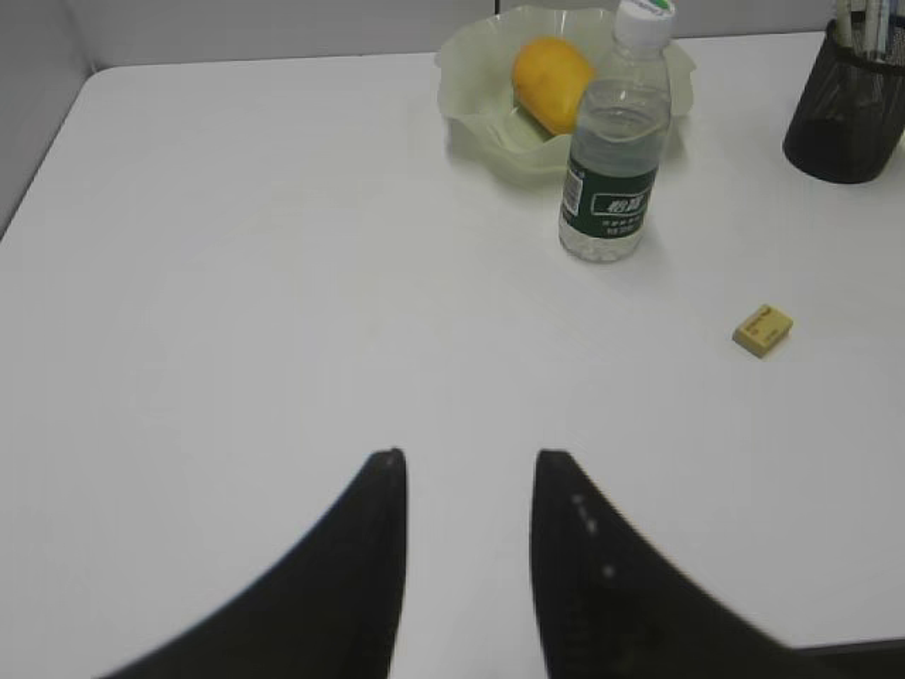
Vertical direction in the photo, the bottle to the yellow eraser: down.
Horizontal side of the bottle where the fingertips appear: left
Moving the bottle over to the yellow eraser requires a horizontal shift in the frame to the right.
